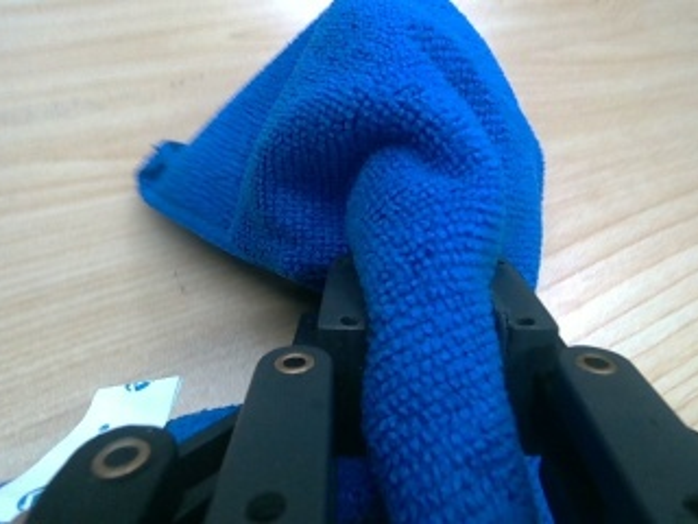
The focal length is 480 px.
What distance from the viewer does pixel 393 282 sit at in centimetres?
8.2

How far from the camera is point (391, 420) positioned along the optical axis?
74 mm

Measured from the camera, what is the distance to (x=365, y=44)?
3.78 inches

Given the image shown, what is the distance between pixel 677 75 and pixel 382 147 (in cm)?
24.1

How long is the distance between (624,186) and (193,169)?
171 mm

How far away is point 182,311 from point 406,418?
0.312ft

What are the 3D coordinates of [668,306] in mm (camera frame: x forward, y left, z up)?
(164, -115, -16)

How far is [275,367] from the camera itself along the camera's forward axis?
0.237ft

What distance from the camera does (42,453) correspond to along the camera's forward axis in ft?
0.400

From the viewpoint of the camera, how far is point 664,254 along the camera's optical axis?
0.579 feet

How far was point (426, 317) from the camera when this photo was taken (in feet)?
0.255

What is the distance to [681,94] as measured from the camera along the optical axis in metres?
0.236

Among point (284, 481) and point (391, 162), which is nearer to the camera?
point (284, 481)

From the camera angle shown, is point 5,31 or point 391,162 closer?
point 391,162

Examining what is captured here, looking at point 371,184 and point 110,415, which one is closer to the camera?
point 371,184

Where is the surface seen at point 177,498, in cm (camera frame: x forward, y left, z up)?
(6.2, 2.2, -3.1)

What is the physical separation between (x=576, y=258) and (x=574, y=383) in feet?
0.395
